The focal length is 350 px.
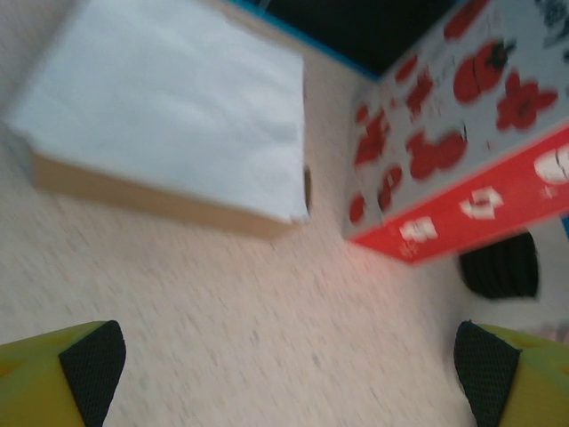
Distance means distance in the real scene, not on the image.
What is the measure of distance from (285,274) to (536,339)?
26.8 centimetres

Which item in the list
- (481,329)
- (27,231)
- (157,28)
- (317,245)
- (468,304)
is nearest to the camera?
(481,329)

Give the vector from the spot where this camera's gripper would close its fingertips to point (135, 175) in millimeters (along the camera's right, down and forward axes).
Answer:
(-104, -60, 144)

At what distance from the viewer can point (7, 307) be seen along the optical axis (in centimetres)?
22.2

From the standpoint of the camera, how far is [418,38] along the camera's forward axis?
0.529 meters

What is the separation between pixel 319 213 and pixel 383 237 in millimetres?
76

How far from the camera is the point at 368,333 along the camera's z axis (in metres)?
0.361

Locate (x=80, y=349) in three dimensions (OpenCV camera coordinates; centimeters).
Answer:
(-4.5, 3.0, 7.5)

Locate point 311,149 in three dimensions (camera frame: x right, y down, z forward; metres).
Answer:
(0.033, -0.078, 0.424)

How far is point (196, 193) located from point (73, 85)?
11.1 centimetres

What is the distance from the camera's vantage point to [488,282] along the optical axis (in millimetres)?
451

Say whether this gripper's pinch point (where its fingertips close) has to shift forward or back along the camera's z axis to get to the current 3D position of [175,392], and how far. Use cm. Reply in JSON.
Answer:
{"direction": "forward", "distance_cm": 15.8}

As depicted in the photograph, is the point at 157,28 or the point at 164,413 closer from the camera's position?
the point at 164,413

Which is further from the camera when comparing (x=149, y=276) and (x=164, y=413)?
(x=149, y=276)

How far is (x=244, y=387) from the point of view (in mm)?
277

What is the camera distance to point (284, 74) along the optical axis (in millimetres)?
356

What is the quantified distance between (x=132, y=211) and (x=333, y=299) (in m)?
0.210

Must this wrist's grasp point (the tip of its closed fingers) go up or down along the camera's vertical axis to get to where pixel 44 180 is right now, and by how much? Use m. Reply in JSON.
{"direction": "up", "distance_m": 0.057}

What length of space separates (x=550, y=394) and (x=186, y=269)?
10.39 inches

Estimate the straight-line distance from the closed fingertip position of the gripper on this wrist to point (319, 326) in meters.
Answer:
0.255

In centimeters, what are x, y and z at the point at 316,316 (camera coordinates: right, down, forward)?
(3.1, 10.0, 33.7)

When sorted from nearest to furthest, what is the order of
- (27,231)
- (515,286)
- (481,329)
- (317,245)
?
(481,329), (27,231), (317,245), (515,286)

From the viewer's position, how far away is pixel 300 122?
344 mm

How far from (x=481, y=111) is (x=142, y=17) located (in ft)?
0.961

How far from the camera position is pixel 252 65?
1.108 feet

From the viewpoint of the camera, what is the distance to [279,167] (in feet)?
0.991

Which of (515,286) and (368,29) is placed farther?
(368,29)
